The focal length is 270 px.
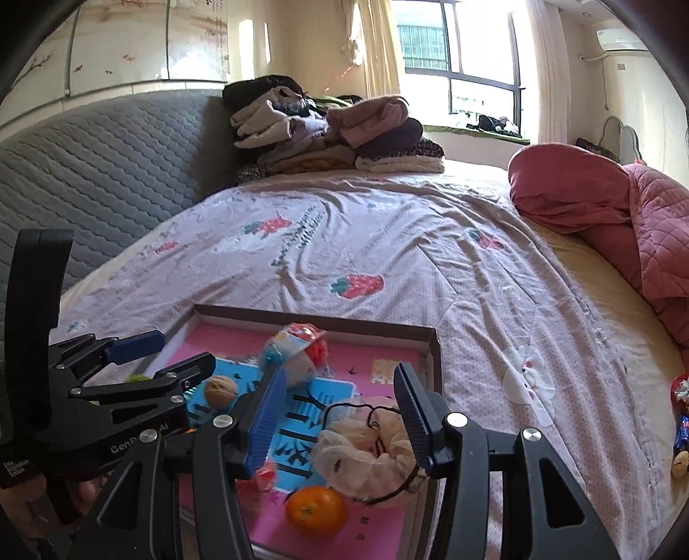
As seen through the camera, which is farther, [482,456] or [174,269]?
[174,269]

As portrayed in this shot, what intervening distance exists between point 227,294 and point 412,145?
0.971 m

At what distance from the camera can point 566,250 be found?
0.412m

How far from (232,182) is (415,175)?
847mm

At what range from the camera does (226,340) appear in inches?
11.52

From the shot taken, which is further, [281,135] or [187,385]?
[281,135]

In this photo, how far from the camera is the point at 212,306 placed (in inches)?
12.15

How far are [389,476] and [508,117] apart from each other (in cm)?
369.1

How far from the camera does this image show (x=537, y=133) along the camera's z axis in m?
1.632

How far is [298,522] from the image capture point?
4.49 inches

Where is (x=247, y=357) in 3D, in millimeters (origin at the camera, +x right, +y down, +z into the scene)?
(-103, 61, 271)

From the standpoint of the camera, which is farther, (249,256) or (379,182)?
(379,182)

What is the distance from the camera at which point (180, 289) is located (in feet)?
1.269

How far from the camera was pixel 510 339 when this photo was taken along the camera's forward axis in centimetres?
25.2

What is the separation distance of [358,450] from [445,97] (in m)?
3.491

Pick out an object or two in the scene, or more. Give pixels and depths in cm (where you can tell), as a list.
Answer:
- walnut (221,390): 20.7 cm
- wrapped toy egg (302,349): 21.1 cm
- cream scrunchie (366,448)
- grey padded headboard (108,164)

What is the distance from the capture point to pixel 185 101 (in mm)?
777

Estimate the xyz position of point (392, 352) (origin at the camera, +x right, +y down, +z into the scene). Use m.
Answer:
(0.051, 0.052, 0.260)
